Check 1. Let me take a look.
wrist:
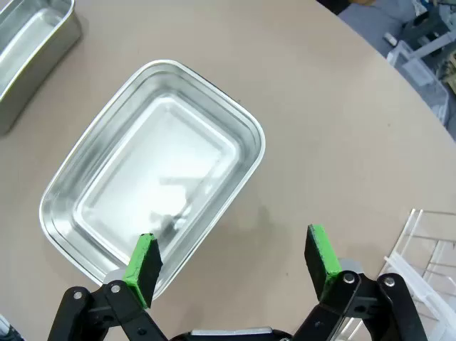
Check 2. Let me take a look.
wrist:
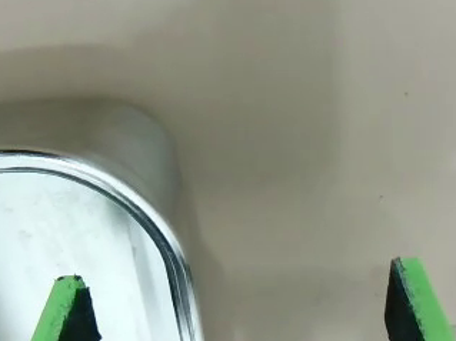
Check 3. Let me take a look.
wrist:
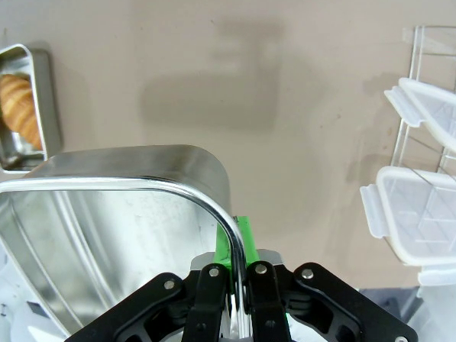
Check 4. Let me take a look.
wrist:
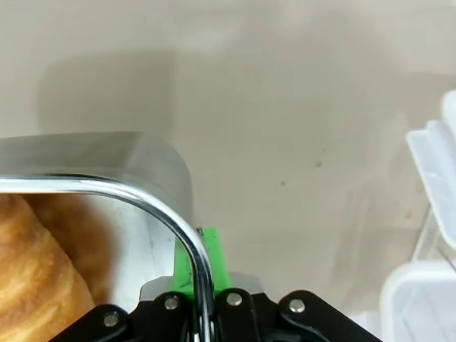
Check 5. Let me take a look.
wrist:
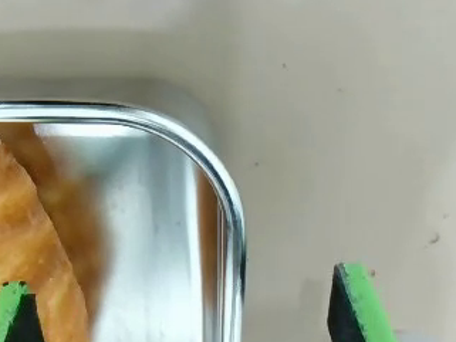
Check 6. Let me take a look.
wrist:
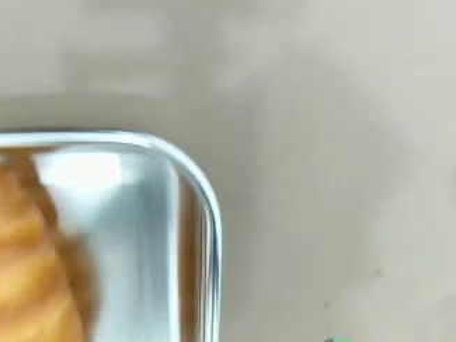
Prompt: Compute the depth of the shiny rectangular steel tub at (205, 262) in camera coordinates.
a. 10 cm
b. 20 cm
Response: b

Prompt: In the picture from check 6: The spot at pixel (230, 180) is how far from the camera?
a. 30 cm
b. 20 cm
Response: b

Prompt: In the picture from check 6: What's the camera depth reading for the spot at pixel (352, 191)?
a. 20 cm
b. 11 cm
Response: a

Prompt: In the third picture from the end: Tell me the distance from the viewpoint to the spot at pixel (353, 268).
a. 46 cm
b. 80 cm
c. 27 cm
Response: c

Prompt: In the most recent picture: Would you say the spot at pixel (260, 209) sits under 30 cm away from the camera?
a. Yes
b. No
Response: a

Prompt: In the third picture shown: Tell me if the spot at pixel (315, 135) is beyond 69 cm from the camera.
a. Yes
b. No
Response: b

